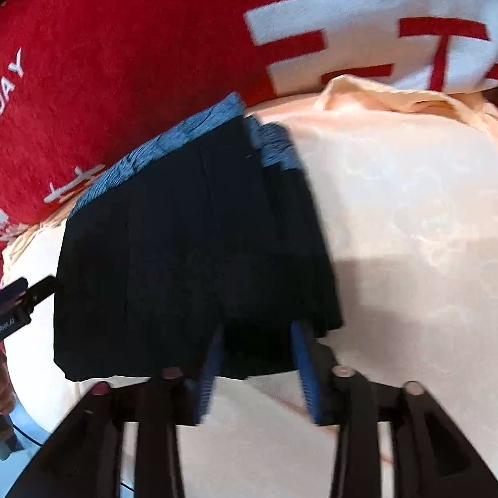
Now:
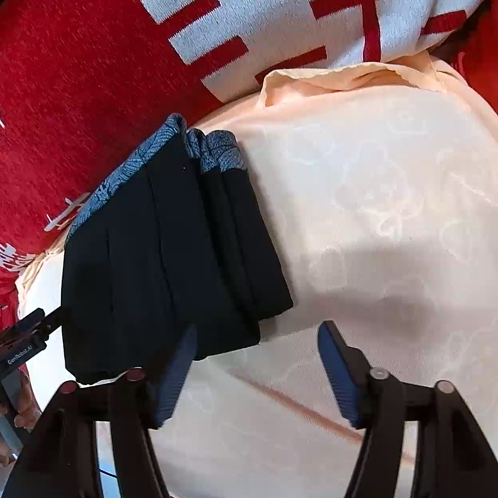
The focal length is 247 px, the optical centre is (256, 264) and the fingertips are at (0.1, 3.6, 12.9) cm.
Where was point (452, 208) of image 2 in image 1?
[491, 248]
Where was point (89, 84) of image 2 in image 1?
[139, 39]
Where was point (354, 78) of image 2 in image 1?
[415, 102]
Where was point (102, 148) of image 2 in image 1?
[132, 117]
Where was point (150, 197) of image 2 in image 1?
[202, 179]
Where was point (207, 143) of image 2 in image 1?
[267, 134]
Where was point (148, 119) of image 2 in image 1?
[197, 95]
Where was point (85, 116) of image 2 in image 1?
[124, 75]
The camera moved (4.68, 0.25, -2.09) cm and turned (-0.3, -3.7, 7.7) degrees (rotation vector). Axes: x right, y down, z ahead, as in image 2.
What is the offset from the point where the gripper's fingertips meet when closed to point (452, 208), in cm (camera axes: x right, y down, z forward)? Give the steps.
Same point in image 1: (491, 248)
Lens distortion: too large to triangulate
Depth by eye ≈ 14.0 cm
Right of the camera ≈ 15.0 cm
Down from the camera ≈ -4.3 cm
Offset = (right, down, depth) - fingertips = (15.0, -4.3, 14.0) - (0.1, 3.6, 12.9) = (14.9, -7.9, 1.1) cm
If I closed now, would that point be between the fingertips? no
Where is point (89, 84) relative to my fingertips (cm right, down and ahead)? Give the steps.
Same point in image 1: (139, 39)
Lens distortion: too large to triangulate
Depth by eye ≈ 14.5 cm
Right of the camera ≈ -15.9 cm
Down from the camera ≈ -17.1 cm
Offset = (right, down, depth) - fingertips = (-15.9, -17.1, 14.5) - (0.1, 3.6, 12.9) = (-16.0, -20.7, 1.6) cm
If I closed now, would that point be between the fingertips? no
